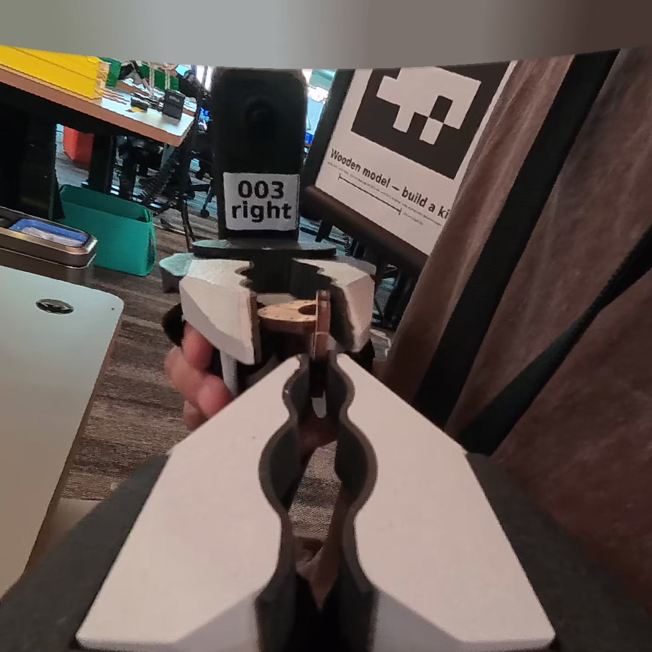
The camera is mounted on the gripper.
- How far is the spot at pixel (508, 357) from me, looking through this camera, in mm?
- 173 mm.
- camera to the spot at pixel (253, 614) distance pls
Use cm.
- 6.2 cm or so.
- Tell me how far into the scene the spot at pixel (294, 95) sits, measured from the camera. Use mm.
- Maybe 253 mm.
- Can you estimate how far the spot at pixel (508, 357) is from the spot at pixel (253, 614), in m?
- Approximately 0.137 m.
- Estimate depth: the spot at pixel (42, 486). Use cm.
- 30.2 cm.
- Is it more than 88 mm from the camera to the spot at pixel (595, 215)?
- yes
